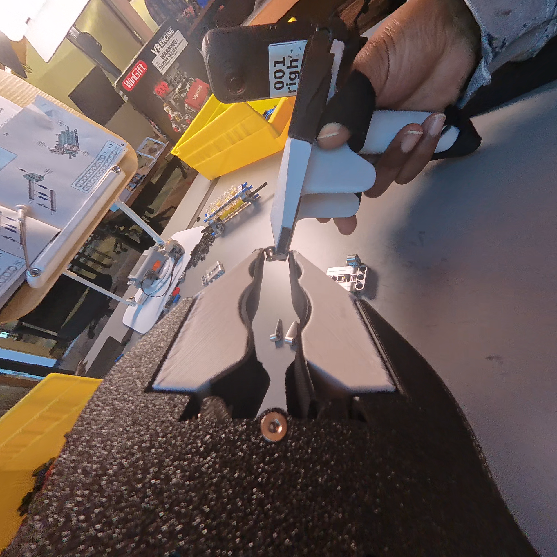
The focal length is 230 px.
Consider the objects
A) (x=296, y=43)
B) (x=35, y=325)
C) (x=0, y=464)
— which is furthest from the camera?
(x=35, y=325)

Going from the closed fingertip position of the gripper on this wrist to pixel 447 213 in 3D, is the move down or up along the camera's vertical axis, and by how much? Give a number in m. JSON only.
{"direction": "up", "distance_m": 0.036}

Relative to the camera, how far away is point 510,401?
4.54 inches

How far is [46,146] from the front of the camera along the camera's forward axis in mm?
342

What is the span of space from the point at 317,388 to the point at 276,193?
0.12 metres

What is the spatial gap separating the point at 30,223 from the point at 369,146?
0.41m

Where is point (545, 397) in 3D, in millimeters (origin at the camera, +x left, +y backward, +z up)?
(-125, -109, -56)

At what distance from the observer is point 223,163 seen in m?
0.51

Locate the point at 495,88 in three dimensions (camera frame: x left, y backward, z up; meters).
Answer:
(-0.176, -0.190, 0.155)

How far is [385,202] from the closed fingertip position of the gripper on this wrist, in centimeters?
13.8

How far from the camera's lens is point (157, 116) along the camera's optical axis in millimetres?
573

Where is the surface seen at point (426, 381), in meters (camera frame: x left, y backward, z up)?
(-0.042, -0.066, -0.029)

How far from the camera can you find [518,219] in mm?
151

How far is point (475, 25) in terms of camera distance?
0.482 feet

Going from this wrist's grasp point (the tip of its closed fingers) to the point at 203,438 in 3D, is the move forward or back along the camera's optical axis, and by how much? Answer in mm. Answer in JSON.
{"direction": "back", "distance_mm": 103}

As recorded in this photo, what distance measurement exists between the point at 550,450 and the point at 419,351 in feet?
0.20

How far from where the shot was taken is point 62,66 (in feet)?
9.46

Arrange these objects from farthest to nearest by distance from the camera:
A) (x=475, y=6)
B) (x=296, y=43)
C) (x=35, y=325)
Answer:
(x=35, y=325) > (x=296, y=43) > (x=475, y=6)

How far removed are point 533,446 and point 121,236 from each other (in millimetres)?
2121

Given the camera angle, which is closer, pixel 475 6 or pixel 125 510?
pixel 125 510

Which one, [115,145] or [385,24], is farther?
[115,145]

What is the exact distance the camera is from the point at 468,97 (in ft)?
0.55

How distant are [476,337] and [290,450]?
14.2 centimetres

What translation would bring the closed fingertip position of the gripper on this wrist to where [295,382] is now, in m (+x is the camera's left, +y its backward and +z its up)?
(-0.014, -0.036, -0.099)

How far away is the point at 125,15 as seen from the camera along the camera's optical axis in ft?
10.87

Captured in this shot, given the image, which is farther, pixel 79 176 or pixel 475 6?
pixel 79 176

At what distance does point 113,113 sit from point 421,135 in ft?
6.92
